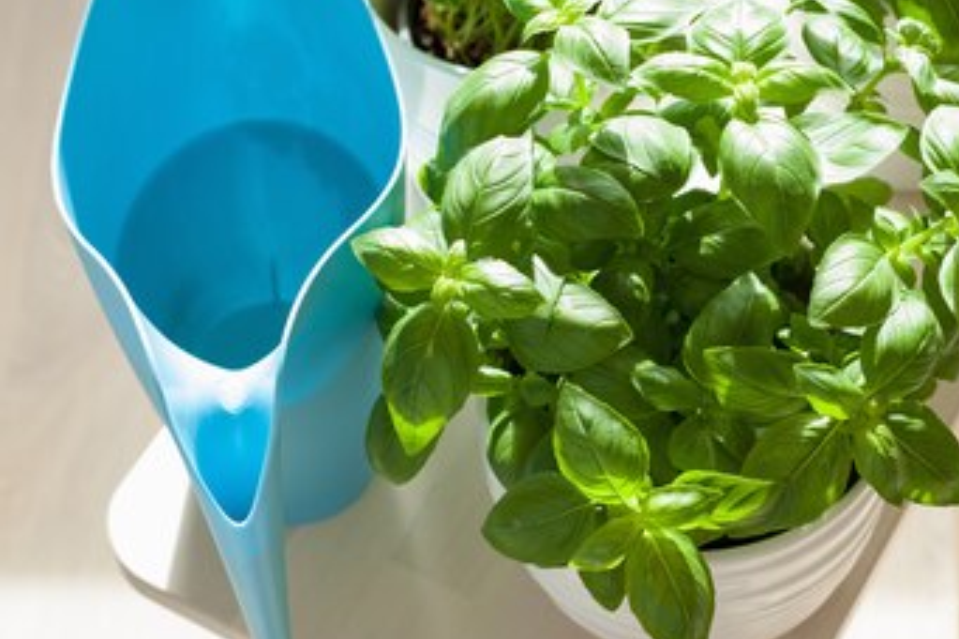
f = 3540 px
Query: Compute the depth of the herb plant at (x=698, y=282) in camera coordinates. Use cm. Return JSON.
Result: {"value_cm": 94.6}
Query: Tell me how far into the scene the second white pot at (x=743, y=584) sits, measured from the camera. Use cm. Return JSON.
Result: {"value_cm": 95.6}
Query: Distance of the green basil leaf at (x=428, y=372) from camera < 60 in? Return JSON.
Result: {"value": true}
